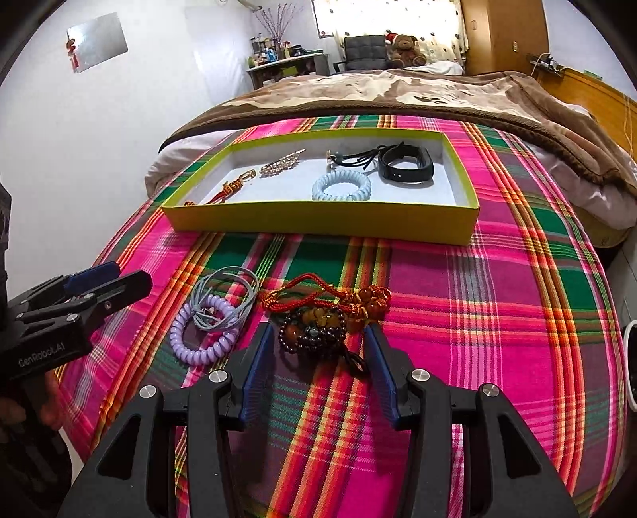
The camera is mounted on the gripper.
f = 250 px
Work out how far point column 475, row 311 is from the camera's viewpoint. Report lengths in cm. 12.0cm
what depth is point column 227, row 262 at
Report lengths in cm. 18.5cm
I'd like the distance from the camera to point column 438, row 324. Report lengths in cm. 12.1cm
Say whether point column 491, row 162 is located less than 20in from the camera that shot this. Yep
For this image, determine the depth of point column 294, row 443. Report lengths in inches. 3.7in
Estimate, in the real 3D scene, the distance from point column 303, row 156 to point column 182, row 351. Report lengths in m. 0.250m
